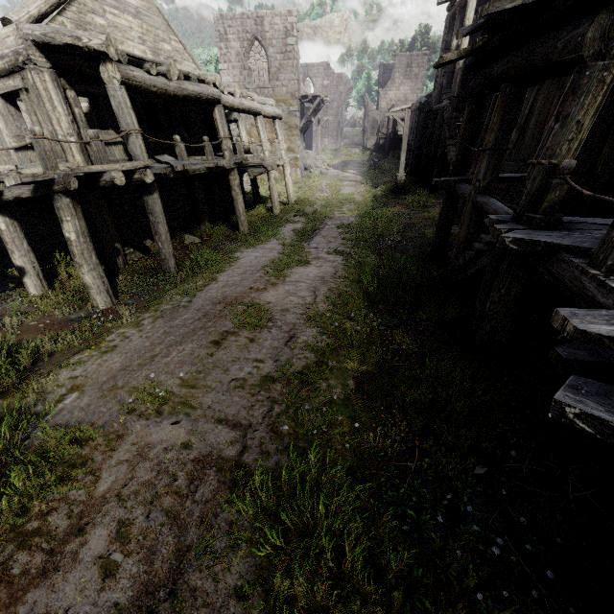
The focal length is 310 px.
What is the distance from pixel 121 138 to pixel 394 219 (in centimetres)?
1097

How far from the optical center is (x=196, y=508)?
2846 millimetres

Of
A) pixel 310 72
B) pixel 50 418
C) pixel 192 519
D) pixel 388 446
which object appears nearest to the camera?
pixel 192 519

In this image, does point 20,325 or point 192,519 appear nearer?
point 192,519

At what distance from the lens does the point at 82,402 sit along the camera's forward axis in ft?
13.4

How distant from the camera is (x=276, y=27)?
2241 cm

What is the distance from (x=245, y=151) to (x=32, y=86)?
11461mm

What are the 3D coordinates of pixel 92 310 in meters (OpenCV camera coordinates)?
(-4.72, 0.07, 6.76)

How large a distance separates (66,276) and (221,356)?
6819mm

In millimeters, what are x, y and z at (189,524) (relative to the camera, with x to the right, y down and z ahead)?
(-1045, 1931, 2729)

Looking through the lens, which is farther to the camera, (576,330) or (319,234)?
(319,234)

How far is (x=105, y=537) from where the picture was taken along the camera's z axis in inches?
105

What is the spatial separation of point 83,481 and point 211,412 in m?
1.39

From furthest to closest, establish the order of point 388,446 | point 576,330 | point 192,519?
point 388,446
point 192,519
point 576,330

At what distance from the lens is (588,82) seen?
3480mm

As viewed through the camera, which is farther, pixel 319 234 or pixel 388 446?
pixel 319 234

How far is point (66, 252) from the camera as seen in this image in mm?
9805

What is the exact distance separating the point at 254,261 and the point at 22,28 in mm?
7569

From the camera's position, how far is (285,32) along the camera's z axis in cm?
2250

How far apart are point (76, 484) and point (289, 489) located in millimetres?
2131

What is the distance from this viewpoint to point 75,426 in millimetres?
3736

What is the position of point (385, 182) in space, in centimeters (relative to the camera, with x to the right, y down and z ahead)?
(634, -1007, 2488)

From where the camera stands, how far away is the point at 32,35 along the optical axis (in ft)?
23.6
